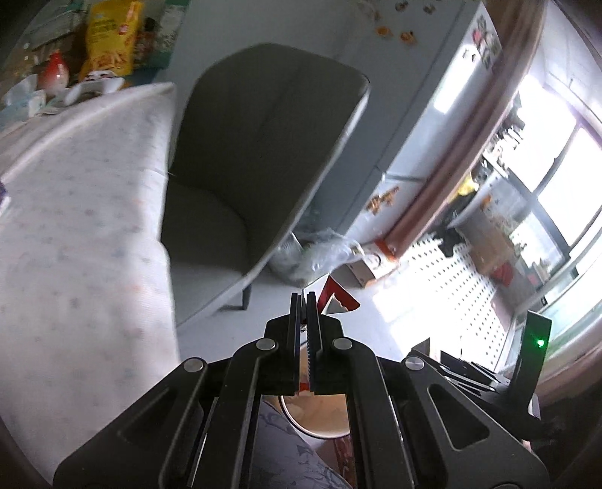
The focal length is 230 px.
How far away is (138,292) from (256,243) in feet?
1.294

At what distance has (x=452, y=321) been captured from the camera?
4.103 feet

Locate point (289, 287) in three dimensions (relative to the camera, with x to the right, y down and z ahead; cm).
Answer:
(-5.3, 21.1, 103.2)

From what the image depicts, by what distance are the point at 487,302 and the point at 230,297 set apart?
2.249m

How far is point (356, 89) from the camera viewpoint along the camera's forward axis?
14.32 inches

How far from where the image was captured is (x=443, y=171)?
96.6 cm

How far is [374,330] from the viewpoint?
3.389ft

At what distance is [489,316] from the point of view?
1.456m

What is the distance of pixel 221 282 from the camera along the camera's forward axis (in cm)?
46.6

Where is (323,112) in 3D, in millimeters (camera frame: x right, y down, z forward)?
(42, -241, 385)

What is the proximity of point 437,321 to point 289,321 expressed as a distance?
148.3 cm

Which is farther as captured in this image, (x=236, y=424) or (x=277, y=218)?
(x=277, y=218)

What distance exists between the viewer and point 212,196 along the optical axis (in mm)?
620

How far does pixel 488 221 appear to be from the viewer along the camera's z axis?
1997 millimetres

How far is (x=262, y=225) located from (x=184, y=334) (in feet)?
1.820

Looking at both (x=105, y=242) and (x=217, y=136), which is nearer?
(x=105, y=242)

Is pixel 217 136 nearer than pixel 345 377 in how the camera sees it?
No

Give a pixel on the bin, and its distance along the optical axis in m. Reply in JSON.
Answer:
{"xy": [319, 414], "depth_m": 0.531}
